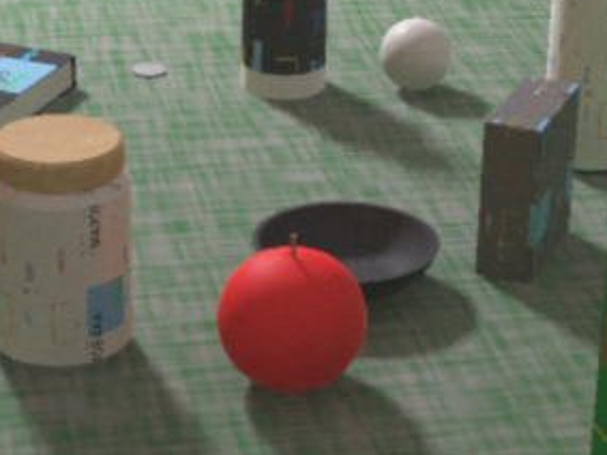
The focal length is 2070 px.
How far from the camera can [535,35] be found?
1.329 meters

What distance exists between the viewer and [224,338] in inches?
35.09

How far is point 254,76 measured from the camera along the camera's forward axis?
4.000 feet

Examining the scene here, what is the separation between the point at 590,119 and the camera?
1.109 metres

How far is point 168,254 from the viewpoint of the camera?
1.027m

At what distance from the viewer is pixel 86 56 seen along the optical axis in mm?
1276
